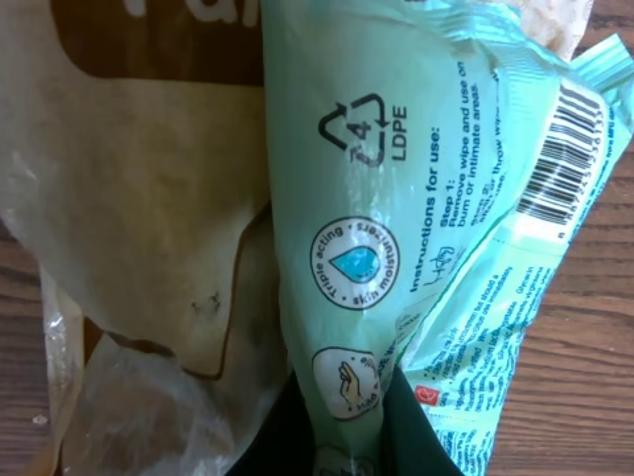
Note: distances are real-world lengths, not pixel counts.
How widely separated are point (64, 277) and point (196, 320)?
0.037 metres

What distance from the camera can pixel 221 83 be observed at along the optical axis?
0.107 meters

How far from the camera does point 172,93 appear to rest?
107mm

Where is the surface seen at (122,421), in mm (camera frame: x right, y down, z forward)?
(-60, 57, 136)

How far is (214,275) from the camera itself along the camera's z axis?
123 mm

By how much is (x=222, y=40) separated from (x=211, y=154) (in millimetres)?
28

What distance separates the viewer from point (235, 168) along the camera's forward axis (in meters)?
0.115

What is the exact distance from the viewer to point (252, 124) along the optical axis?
0.111 m

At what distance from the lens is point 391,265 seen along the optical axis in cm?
7.4

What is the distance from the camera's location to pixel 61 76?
105 mm

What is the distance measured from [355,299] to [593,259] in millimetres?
102

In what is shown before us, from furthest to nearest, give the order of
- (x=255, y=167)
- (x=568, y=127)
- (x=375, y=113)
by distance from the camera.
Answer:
(x=255, y=167) → (x=568, y=127) → (x=375, y=113)

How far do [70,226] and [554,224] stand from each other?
12.4 centimetres

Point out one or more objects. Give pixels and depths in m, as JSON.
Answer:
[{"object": "packet", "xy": [408, 226], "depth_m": 0.074}]

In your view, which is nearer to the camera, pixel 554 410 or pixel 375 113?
pixel 375 113

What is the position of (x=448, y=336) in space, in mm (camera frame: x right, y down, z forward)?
(31, 23, 100)

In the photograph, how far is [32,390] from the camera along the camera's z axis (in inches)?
5.26

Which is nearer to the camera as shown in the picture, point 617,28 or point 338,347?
point 338,347
